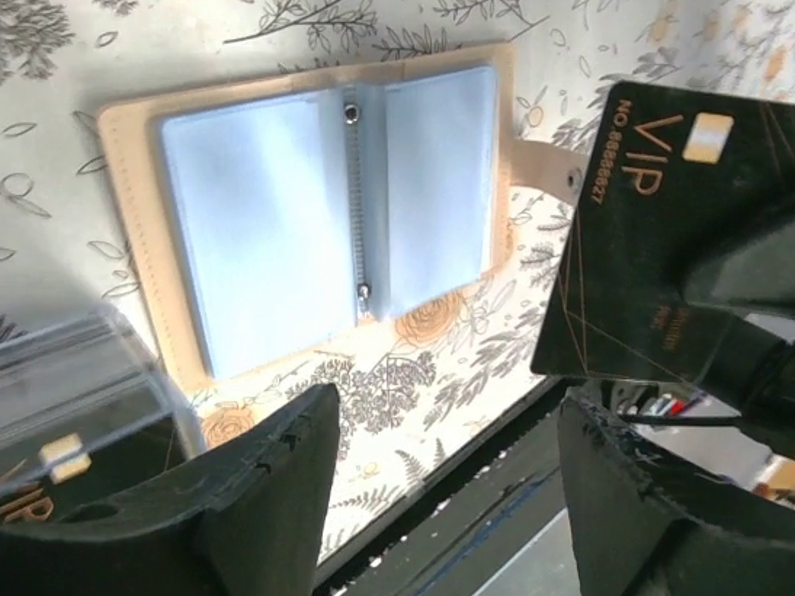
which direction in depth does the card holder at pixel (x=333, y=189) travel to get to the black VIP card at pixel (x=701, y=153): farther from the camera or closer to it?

closer

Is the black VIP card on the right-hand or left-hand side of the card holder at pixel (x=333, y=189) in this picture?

right

